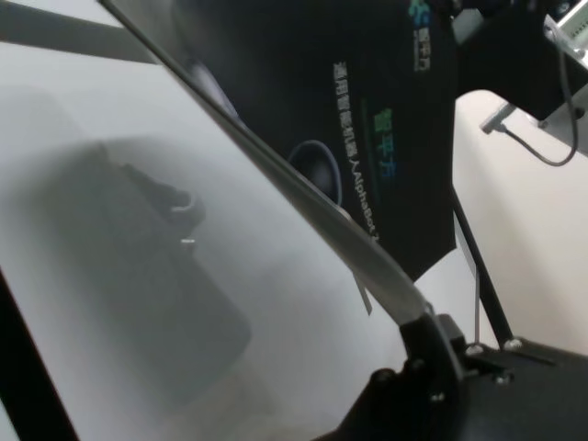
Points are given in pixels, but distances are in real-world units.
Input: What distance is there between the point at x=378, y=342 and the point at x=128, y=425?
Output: 11.5 inches
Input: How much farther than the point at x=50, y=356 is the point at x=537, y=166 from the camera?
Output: 49.3 inches
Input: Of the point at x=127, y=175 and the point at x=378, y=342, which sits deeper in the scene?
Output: the point at x=378, y=342
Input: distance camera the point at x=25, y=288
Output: 6.0 inches
